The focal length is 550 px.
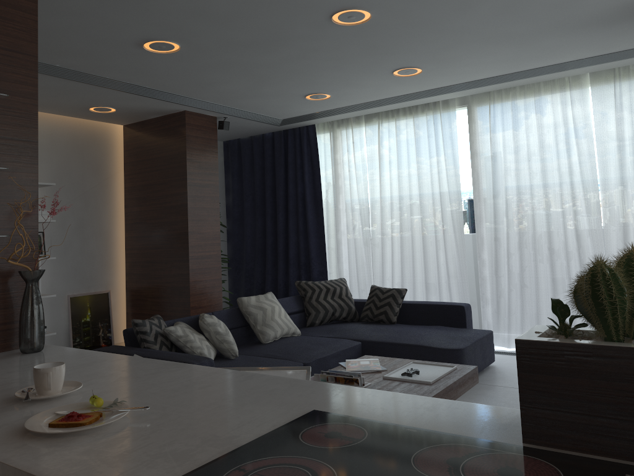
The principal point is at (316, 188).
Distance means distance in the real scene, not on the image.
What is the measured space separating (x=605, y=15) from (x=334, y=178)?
3.56 meters

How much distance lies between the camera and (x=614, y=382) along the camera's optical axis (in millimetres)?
1005

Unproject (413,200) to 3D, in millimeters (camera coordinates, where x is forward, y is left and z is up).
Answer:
(6030, -1068, -125)

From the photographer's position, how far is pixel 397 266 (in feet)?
20.1

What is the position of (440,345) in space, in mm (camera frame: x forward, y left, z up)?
(4276, -966, -1222)

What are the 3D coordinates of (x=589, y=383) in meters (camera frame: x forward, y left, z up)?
(1.03, -0.51, -0.37)

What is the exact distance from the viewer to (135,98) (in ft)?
16.9

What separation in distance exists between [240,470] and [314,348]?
3.35 metres

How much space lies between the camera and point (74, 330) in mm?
5665

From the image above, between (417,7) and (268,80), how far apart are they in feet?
5.80

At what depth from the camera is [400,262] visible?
6.04 m

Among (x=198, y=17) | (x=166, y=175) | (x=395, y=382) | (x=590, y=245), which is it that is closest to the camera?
(x=395, y=382)

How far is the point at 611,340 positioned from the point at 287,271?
6006mm

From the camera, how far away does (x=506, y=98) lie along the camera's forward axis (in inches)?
215

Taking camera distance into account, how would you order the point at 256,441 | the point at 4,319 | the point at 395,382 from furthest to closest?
the point at 395,382 > the point at 4,319 > the point at 256,441

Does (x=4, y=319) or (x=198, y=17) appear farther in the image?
(x=198, y=17)

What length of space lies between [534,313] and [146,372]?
432cm

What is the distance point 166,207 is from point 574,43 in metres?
4.11

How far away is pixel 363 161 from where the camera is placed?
6.39 meters

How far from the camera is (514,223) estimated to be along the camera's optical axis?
5.38 metres

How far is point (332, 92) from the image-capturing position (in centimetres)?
523

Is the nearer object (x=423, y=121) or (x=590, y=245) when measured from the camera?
(x=590, y=245)

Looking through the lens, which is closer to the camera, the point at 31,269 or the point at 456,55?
the point at 31,269
